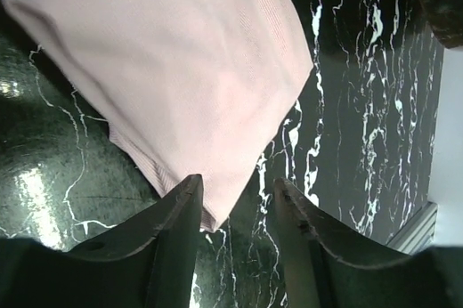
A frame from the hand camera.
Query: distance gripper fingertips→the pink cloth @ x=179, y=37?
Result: about 83 millimeters
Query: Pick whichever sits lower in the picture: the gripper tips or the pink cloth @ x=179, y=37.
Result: the gripper tips
